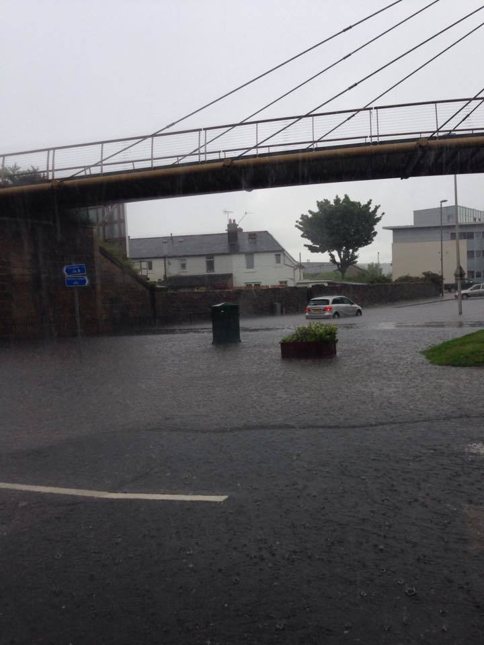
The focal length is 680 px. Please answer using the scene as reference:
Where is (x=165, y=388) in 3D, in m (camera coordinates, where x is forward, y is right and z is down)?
(13.52, -1.52, 1.31)

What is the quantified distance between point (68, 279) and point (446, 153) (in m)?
13.3

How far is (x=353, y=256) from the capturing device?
7794 centimetres

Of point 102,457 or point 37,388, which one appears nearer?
point 102,457

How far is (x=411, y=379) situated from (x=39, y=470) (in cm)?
787

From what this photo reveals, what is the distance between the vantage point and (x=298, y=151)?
78.2 ft

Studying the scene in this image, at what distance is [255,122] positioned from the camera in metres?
23.0

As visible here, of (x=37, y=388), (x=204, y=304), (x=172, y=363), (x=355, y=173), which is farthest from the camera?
(x=204, y=304)

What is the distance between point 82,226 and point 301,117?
15338 millimetres

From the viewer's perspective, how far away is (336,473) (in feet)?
21.4

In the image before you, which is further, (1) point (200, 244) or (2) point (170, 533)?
(1) point (200, 244)

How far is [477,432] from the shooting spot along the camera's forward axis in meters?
8.15

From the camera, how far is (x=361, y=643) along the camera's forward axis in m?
3.43

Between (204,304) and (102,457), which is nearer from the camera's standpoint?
(102,457)

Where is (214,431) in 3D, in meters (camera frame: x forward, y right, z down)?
(8.99, -0.37, 1.44)

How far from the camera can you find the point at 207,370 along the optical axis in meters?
16.2

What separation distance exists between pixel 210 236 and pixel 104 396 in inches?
2419

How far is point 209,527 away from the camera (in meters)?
5.14

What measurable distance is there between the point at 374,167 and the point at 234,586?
2227 centimetres

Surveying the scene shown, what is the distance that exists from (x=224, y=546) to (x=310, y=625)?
1224 mm

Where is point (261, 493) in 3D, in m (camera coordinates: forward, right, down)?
(5.98, 0.17, 1.51)

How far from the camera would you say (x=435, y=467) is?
6621mm

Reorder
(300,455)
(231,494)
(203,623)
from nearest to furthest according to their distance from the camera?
(203,623), (231,494), (300,455)
